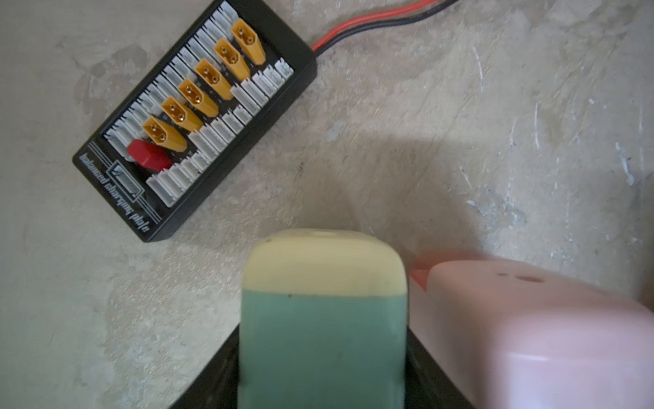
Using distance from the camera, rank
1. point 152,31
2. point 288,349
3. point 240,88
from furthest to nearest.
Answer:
point 152,31 > point 240,88 > point 288,349

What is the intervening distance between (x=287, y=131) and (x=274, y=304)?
0.358ft

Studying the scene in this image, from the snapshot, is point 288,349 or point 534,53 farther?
point 534,53

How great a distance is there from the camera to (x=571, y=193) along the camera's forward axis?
0.473 feet

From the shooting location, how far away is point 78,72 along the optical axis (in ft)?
0.503

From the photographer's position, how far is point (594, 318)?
67 mm

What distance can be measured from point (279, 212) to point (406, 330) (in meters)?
0.100

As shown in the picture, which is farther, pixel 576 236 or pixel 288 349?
pixel 576 236

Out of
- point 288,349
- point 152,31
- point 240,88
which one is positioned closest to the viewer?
point 288,349

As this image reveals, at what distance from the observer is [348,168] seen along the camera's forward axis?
0.148 metres

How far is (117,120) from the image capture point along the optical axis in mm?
134

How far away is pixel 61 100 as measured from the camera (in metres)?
0.154

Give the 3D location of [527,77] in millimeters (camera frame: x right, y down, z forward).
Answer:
(126, -75, 146)

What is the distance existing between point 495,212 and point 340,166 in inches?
3.95

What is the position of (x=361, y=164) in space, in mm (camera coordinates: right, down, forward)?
(22, -24, 148)

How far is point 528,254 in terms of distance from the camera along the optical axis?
0.145 m

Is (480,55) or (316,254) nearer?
(316,254)

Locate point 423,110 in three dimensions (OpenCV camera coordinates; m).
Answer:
(0.061, -0.056, 0.147)

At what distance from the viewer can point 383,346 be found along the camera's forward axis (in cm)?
6.8

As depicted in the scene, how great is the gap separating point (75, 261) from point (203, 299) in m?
0.091

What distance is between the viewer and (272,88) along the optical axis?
0.434 feet

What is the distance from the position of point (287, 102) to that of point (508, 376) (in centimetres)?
15.1

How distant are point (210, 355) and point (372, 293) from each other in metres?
0.137
